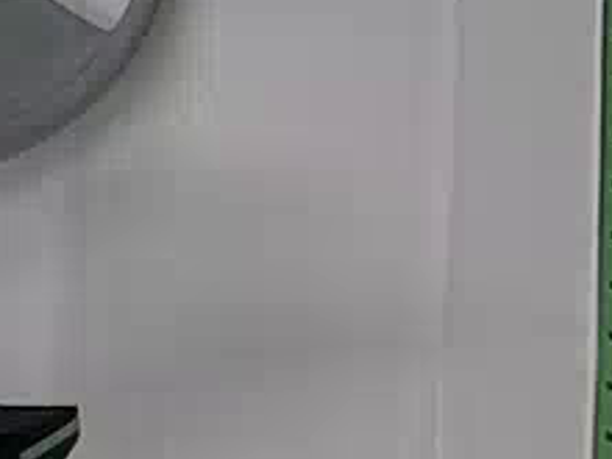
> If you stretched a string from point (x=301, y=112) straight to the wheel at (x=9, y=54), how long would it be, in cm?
Roughly 17.9 cm.
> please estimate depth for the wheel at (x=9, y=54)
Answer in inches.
Roughly 12.7 in from the viewpoint.
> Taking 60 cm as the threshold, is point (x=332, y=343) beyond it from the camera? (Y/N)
N
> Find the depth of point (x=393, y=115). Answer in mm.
453 mm or so.
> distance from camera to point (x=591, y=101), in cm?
Point (x=591, y=101) sits about 56.4 cm away.
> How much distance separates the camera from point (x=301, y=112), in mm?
Roughly 419 mm.
